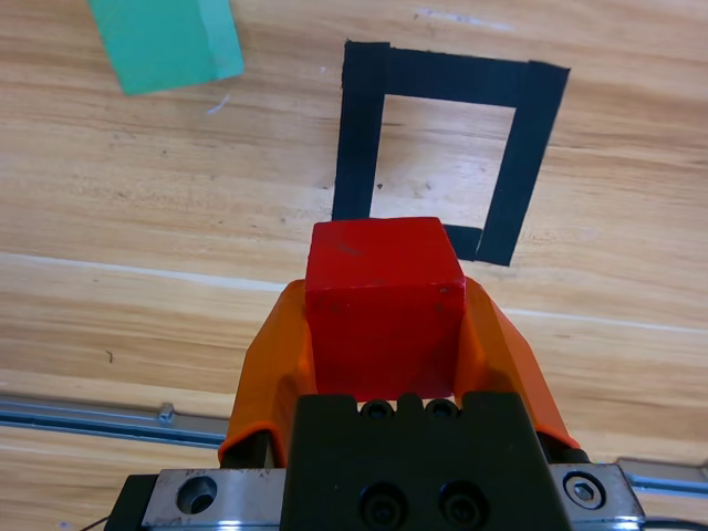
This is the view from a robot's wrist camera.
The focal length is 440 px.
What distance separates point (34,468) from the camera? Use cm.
Approximately 34.3 cm.
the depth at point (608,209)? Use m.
Around 0.227 m.
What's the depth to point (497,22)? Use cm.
Point (497,22) sits about 18.9 cm away.
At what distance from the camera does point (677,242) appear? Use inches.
9.2 in.
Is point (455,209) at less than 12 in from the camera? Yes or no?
Yes
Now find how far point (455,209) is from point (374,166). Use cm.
They're about 4.9 cm apart.
